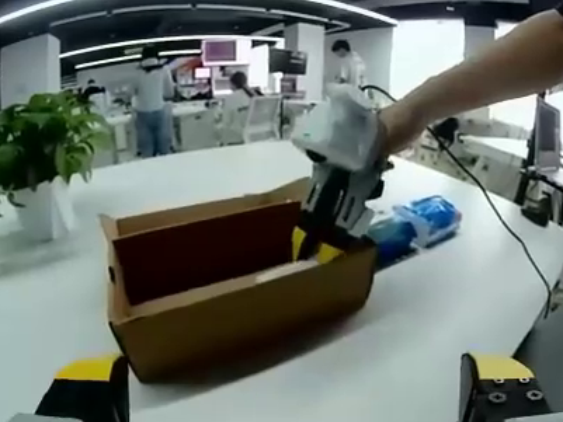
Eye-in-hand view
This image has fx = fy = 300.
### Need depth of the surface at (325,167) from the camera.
The distance from the camera to the surface at (325,167) comes out to 32.7 centimetres.

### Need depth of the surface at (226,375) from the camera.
The distance from the camera to the surface at (226,375) comes out to 26.3 centimetres.

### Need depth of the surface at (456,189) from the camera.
The distance from the camera to the surface at (456,189) comes out to 79.1 centimetres.

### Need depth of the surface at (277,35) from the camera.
The distance from the camera to the surface at (277,35) comes out to 626.1 centimetres.

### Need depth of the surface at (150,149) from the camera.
The distance from the camera to the surface at (150,149) comes out to 274.5 centimetres.

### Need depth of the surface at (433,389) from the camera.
The distance from the camera to the surface at (433,389) comes out to 23.3 centimetres.

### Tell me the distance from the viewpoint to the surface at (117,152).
The depth of the surface at (117,152) is 303.2 centimetres.

